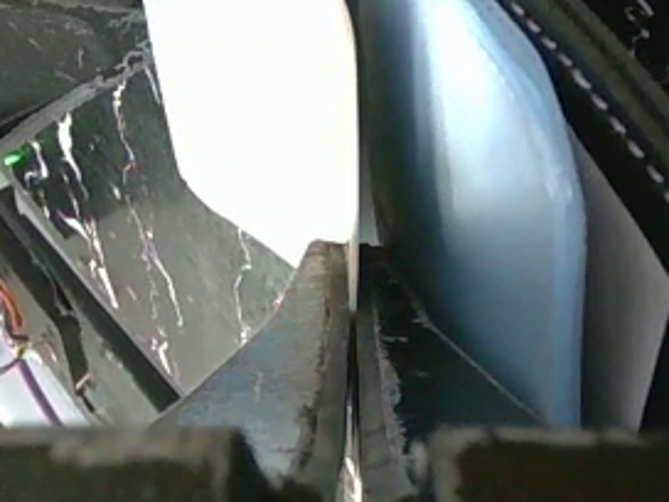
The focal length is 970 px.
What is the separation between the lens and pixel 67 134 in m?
0.301

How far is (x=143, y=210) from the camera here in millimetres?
281

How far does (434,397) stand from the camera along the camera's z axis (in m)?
0.087

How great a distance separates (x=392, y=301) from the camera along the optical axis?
115 mm

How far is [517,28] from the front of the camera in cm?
9.8

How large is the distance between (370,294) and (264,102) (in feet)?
0.177

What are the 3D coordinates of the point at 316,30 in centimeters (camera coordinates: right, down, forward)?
(-0.3, -3.2, 13.6)

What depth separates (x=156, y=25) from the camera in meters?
0.179

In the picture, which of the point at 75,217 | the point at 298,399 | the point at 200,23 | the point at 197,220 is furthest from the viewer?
the point at 75,217

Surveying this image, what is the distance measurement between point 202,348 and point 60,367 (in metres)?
0.187

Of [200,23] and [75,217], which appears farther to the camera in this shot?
[75,217]

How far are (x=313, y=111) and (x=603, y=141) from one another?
0.063 metres

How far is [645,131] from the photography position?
0.091m

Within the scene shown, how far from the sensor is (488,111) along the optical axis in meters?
0.101

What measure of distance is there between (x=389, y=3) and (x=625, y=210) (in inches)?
1.52

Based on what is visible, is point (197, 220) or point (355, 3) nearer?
point (355, 3)

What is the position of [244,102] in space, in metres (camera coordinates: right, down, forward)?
(-0.015, -0.026, 0.166)

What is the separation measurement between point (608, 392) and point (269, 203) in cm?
8.5

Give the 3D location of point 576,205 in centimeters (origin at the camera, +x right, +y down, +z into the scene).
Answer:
(2.4, -0.5, 9.6)

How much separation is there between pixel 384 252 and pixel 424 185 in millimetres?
18

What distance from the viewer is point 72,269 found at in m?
0.389

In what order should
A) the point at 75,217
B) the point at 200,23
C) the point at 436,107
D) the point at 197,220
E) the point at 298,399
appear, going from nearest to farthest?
the point at 298,399 → the point at 436,107 → the point at 200,23 → the point at 197,220 → the point at 75,217
